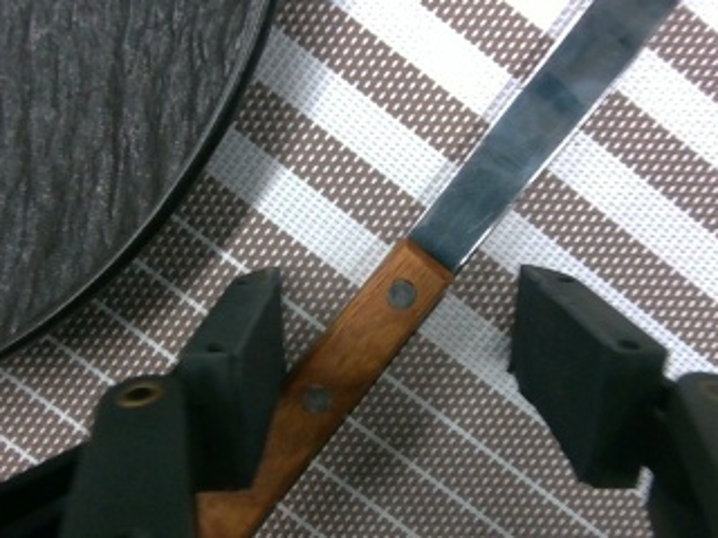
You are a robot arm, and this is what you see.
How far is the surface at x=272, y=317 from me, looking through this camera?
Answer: 8.6cm
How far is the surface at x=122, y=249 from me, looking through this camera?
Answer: 9.2cm
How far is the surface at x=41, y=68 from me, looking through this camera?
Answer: 10.2cm
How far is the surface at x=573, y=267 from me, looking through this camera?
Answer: 11.2cm
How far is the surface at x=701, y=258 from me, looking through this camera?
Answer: 11.2cm
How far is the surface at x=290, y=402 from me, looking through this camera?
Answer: 10.4cm
